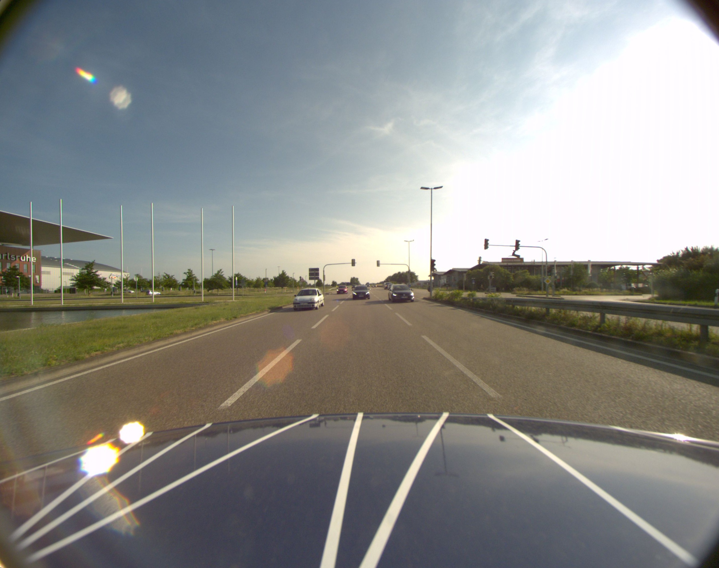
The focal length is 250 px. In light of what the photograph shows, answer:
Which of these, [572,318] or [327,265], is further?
[327,265]

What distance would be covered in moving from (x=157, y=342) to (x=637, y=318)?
12529 mm

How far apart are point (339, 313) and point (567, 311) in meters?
10.2

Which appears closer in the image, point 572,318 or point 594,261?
point 572,318

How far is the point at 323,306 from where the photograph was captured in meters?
19.1

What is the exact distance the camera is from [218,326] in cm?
1044

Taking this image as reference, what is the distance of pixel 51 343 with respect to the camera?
889 cm

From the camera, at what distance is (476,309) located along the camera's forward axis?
13.1 metres

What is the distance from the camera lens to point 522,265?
226 feet

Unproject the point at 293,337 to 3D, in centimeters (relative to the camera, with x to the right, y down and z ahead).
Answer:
(-224, 169, 837)

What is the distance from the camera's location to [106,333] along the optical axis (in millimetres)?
11090

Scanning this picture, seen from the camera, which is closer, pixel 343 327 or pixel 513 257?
pixel 343 327

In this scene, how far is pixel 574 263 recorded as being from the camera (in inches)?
2412

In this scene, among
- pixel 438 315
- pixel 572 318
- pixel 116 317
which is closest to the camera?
pixel 572 318

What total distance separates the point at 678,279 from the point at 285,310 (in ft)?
122

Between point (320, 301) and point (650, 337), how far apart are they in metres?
15.0

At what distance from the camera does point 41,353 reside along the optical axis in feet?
26.5

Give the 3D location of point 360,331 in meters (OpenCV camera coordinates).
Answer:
(-0.02, 1.56, 8.85)

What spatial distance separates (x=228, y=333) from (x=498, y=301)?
11.6 meters

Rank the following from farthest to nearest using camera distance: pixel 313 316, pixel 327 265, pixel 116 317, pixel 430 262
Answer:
pixel 327 265 > pixel 430 262 > pixel 116 317 > pixel 313 316

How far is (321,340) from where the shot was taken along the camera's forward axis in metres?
7.68

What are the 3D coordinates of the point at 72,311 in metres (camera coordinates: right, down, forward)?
(-30.85, 2.63, 26.99)

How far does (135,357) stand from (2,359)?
194 inches
